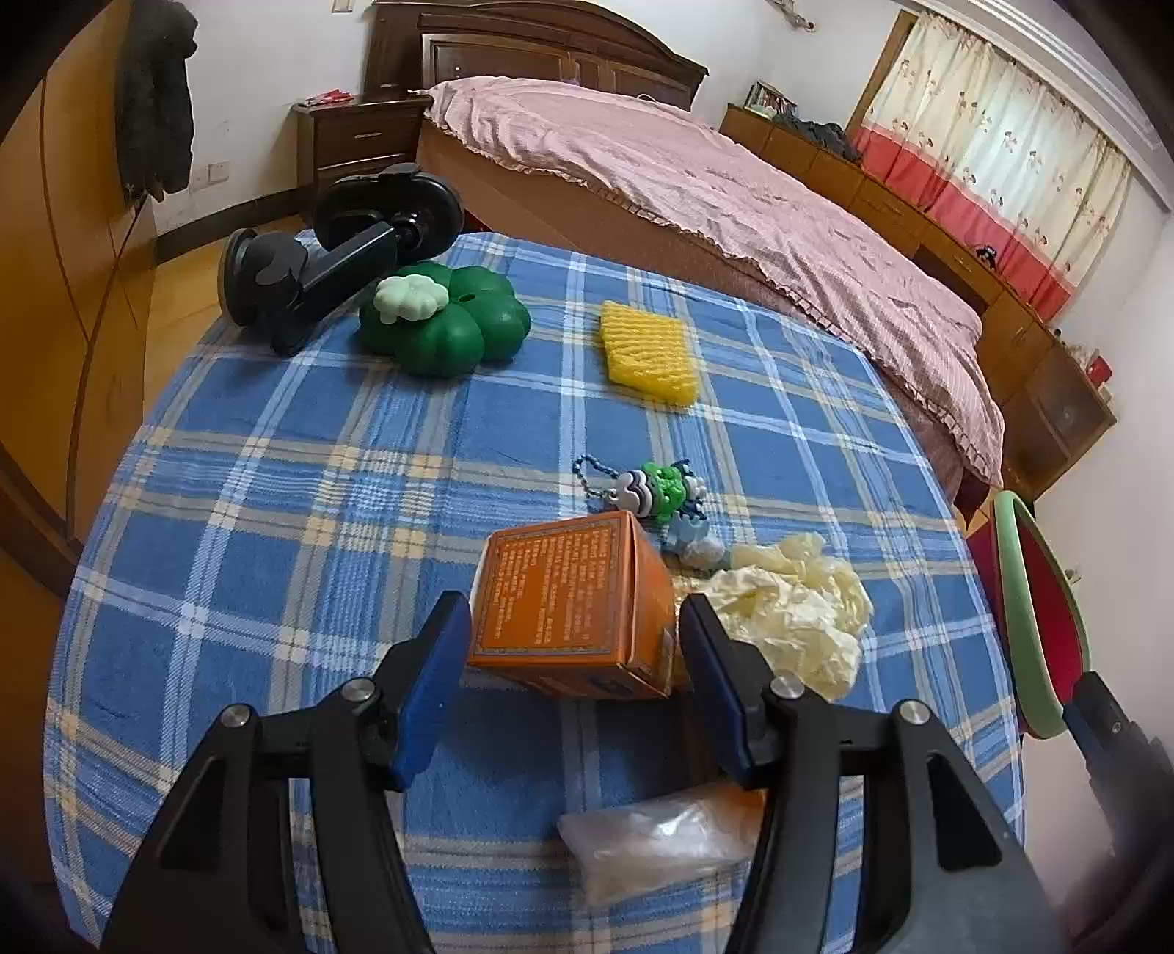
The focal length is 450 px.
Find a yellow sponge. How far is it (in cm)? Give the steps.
Location: (646, 349)
Endpoints: (603, 341), (694, 367)
Size in pixels = √((694 - 603)² + (367 - 341)²) = 95 px
Real size ≈ 5.6 cm
Depth = focal length × real size / size in pixels = 450 × 5.6 / 95 = 26.5 cm
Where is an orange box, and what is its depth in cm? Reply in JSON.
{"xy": [572, 601], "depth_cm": 11.2}
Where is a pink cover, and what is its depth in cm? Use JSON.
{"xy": [580, 144], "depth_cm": 93.3}
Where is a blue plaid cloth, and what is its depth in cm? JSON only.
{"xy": [287, 518], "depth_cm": 15.6}
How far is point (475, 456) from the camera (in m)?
0.199
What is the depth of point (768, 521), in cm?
22.1
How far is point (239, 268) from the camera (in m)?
0.174
